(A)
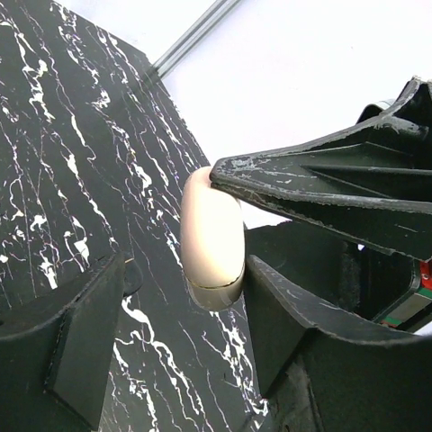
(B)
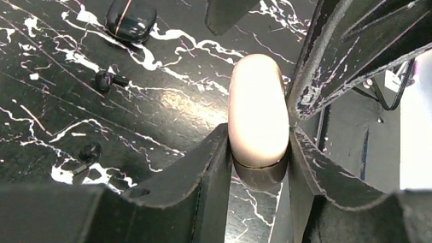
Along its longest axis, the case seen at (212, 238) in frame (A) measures 45 mm.
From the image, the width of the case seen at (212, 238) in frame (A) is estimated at 22 mm.
